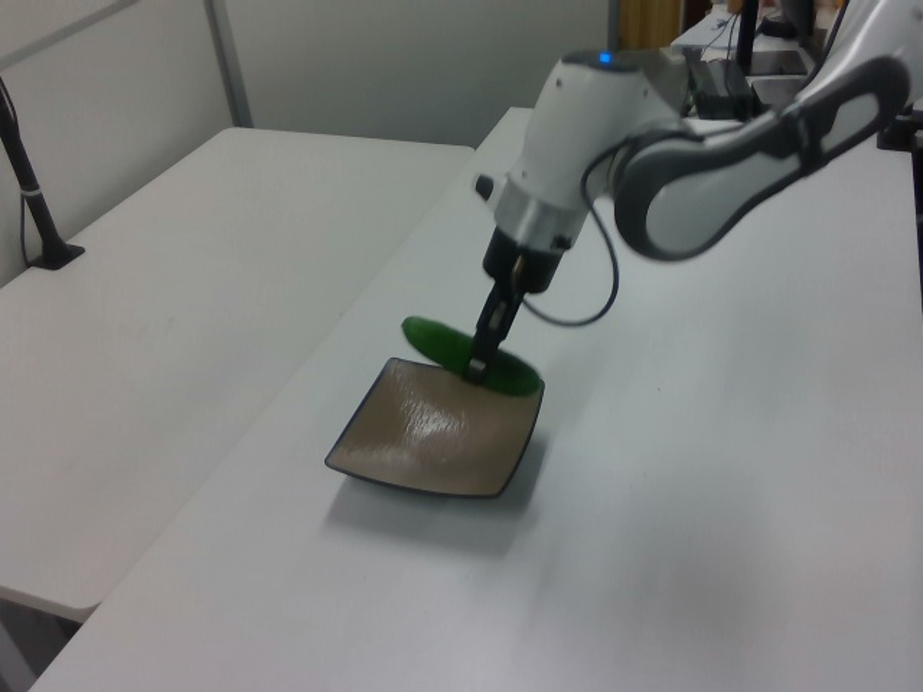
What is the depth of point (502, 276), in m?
0.881
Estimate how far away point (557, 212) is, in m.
0.830
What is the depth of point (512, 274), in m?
0.876
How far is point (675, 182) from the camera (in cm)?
73.2
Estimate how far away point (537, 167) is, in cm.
82.1
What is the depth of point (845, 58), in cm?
72.9
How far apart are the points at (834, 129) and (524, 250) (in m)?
0.307
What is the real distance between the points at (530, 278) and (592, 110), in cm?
17.9
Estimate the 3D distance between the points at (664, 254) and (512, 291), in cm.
17.3
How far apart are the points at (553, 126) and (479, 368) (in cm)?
27.4
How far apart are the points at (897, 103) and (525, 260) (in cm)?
34.9
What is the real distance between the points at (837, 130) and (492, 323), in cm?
35.3
